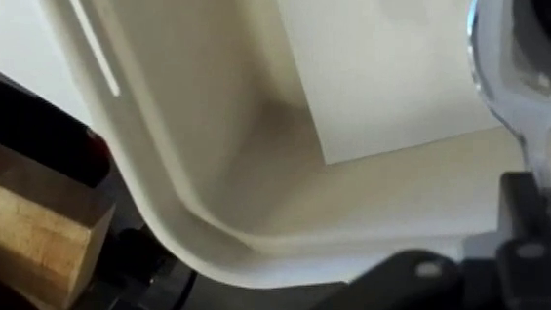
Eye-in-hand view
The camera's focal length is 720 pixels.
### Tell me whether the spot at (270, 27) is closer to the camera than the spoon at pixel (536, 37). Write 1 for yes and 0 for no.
0

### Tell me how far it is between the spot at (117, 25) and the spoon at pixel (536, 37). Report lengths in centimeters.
around 10.4 cm

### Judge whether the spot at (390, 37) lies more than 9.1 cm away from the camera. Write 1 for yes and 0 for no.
1

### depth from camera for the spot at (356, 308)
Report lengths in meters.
around 0.109 m

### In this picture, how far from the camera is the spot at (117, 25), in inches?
around 7.4 in

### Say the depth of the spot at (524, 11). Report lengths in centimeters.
around 16.7 cm

